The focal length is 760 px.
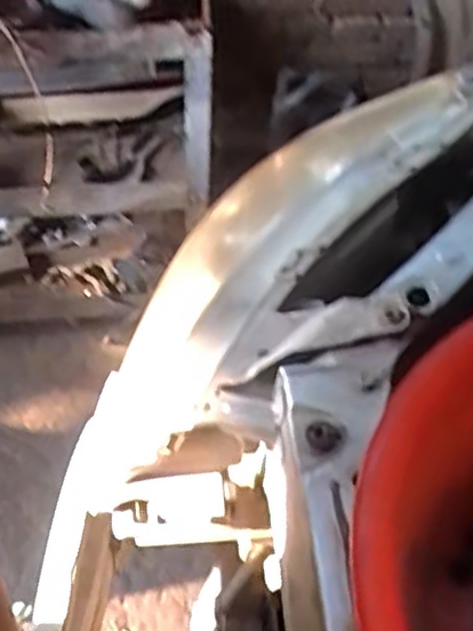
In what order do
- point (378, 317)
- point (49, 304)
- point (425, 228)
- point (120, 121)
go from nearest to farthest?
point (378, 317), point (425, 228), point (120, 121), point (49, 304)

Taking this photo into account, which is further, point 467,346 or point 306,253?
point 306,253

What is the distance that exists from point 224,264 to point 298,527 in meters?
0.238

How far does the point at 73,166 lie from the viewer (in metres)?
1.557

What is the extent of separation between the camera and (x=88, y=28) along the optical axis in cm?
122.4

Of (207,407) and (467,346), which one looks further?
(207,407)

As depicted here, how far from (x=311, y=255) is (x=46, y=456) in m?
1.219

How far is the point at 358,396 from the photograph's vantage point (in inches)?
21.74

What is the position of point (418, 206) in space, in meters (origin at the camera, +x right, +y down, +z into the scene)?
(0.156, -0.091, 0.705)

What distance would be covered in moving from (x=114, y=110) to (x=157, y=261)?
328 millimetres

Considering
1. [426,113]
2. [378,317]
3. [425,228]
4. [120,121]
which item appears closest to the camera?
[378,317]

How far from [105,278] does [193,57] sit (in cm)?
66.5

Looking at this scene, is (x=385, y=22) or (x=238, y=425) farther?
(x=385, y=22)

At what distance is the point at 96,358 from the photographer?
5.742 feet

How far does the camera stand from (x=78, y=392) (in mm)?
1696

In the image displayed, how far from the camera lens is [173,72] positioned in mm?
1688

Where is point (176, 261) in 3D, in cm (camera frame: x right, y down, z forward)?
(-5.4, -4.7, 69.4)

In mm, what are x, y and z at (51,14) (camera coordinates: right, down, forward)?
(-290, -463, 1243)

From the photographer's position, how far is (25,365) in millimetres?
1712

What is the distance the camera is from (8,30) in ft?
3.940

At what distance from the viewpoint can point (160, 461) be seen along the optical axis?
2.051 ft

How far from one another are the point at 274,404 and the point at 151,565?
1.031m

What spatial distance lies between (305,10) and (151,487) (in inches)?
61.57
